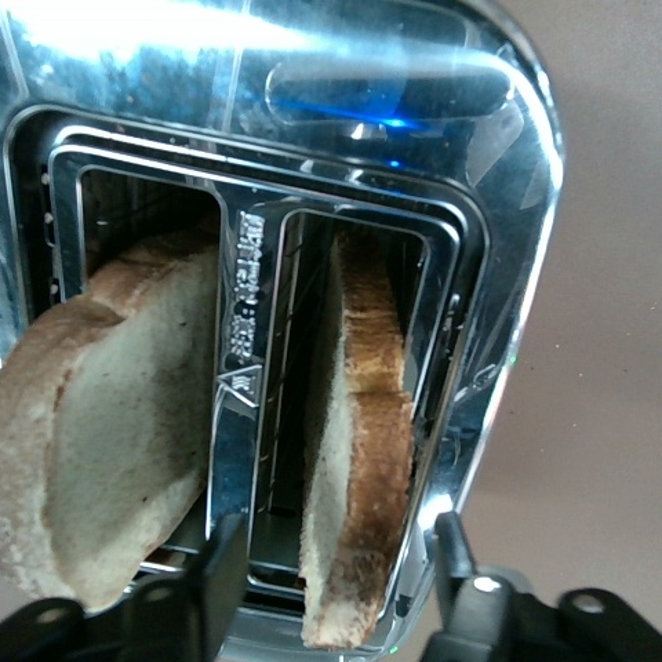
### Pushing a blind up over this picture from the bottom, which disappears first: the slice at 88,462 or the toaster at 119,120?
the slice

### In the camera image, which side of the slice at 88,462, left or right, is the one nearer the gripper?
right

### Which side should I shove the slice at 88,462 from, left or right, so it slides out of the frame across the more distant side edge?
left

